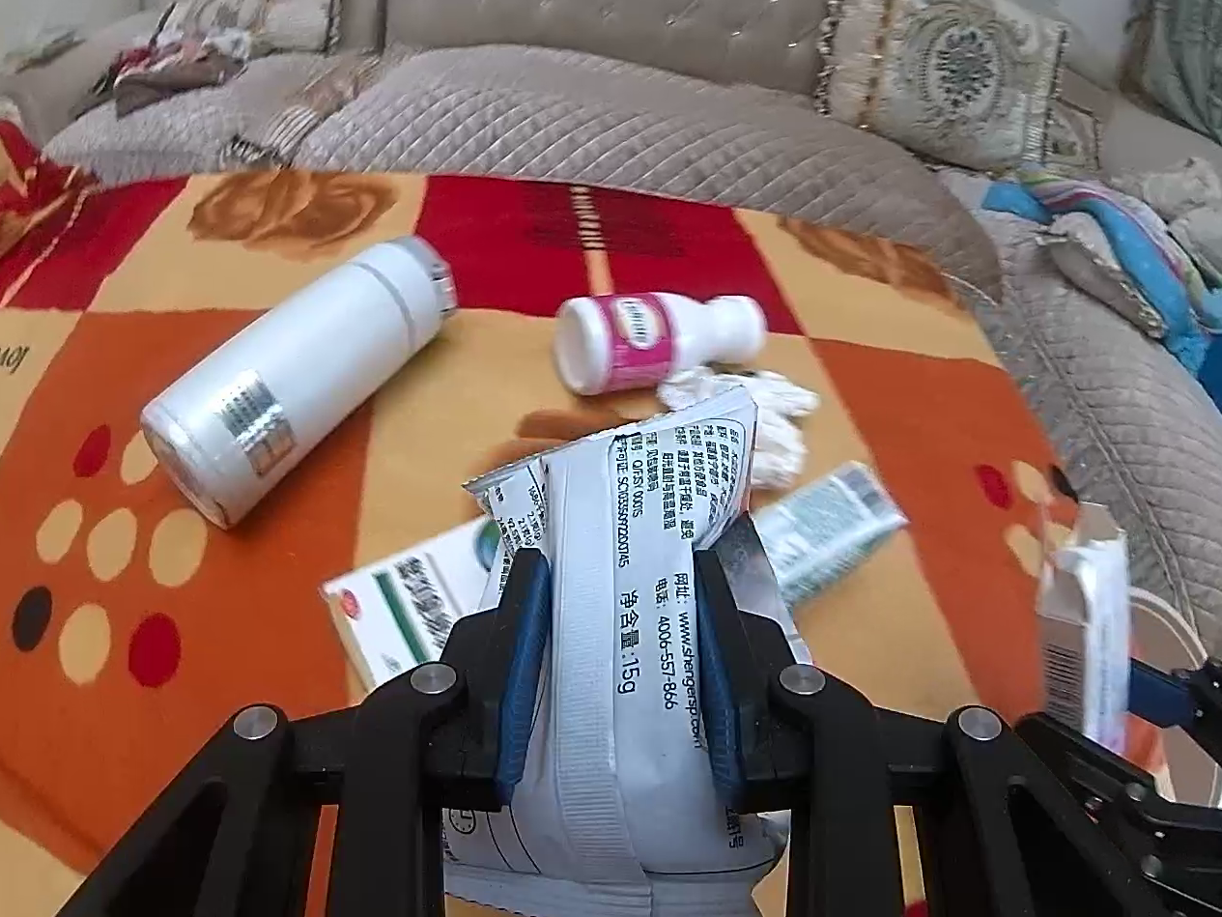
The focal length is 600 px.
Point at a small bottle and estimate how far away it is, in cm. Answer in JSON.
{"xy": [653, 342], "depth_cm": 28.7}
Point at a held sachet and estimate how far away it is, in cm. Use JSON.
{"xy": [634, 617], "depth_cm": 10.3}
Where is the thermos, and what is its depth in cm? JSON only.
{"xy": [296, 395], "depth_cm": 22.2}
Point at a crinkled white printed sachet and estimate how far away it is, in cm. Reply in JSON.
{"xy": [624, 569], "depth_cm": 11.0}
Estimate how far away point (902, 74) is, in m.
1.100
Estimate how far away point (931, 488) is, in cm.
30.1
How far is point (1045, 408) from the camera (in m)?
0.897
